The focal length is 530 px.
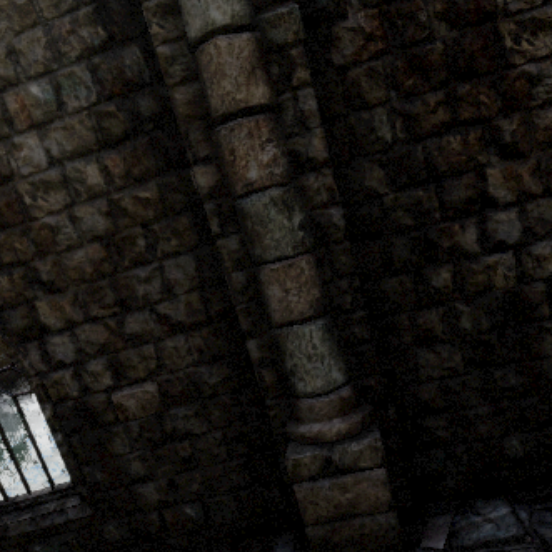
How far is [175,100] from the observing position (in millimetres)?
5178

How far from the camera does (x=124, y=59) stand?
18.0 feet

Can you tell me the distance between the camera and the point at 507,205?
537cm

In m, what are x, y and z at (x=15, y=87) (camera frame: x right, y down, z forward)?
(-2.61, -1.85, 5.64)

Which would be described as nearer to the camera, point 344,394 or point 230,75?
point 230,75

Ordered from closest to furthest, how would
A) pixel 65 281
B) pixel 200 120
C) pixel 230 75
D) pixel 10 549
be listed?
pixel 230 75
pixel 200 120
pixel 65 281
pixel 10 549

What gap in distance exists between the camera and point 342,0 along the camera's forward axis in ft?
17.2

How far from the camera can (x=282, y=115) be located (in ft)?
16.8

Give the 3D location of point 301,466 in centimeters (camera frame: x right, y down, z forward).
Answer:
(26, 197, 529)

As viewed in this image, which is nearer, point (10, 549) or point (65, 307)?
point (65, 307)

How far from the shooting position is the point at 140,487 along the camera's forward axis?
251 inches

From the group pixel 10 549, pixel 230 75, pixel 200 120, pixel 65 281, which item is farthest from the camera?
pixel 10 549

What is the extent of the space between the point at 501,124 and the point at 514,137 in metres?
0.18

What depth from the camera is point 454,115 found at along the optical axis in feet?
17.4

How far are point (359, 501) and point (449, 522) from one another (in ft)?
3.80

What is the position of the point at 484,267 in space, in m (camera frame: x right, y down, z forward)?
(2.15, -0.06, 5.50)

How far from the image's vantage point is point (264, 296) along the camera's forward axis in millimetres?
5390

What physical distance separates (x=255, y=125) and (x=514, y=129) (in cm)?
248

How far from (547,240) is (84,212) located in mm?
4791

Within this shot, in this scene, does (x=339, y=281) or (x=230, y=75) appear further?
(x=339, y=281)

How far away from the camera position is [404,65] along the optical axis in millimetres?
5290

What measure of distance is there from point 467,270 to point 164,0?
12.6ft

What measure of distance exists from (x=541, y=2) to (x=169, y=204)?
13.0 ft
